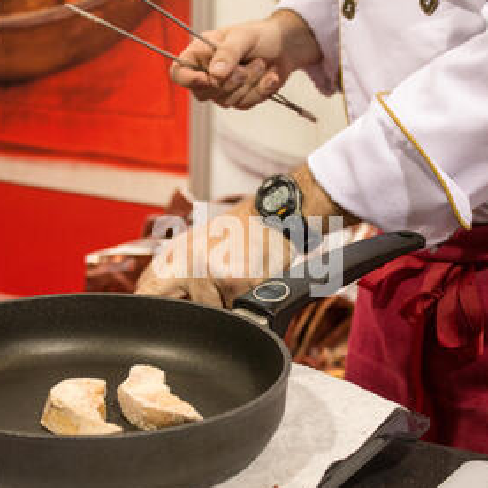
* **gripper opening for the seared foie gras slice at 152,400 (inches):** 1.6
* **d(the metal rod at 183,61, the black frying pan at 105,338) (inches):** 13.3
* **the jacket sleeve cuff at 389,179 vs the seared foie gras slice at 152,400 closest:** seared foie gras slice
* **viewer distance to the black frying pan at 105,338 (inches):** 43.3
